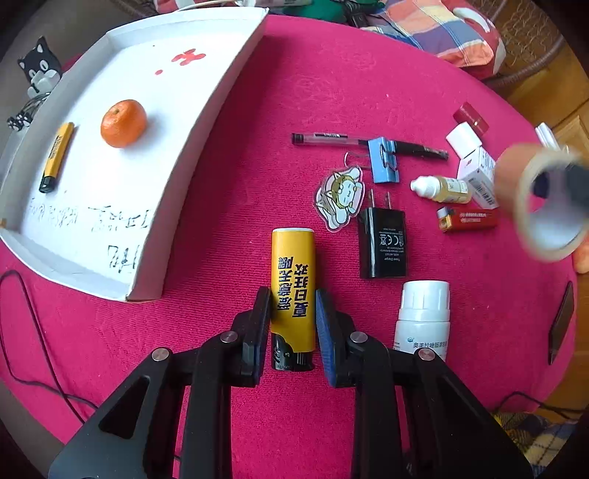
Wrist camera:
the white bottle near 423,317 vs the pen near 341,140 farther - the pen
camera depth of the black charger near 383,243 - 124 mm
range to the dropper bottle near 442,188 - 139 mm
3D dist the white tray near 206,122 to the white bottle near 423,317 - 181 mm
